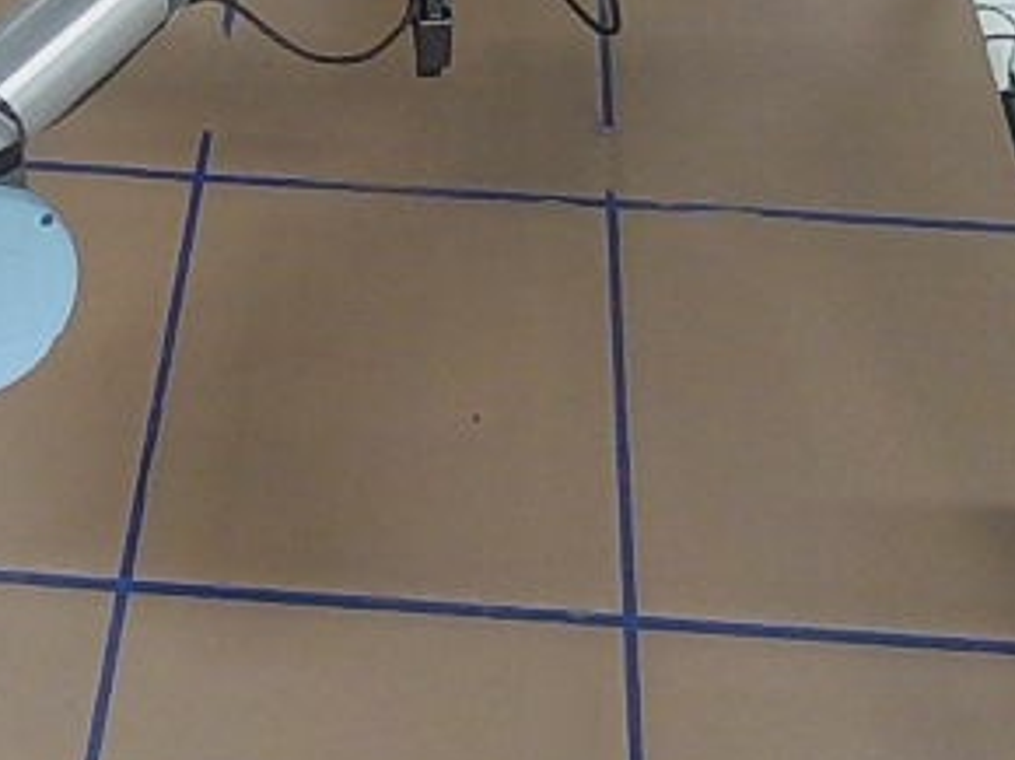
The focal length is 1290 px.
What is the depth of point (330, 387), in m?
1.121
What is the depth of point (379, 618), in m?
1.007
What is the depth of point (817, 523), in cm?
105.5
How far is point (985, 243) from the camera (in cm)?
121.0
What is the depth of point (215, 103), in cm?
130.8
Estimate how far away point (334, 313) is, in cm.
116.5
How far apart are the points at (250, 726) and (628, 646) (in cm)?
29.5
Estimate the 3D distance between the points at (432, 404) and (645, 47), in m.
0.480
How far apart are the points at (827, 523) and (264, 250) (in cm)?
54.2
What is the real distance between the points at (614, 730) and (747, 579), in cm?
16.5
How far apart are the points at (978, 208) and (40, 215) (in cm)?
93.7
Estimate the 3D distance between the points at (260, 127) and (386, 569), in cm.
47.0
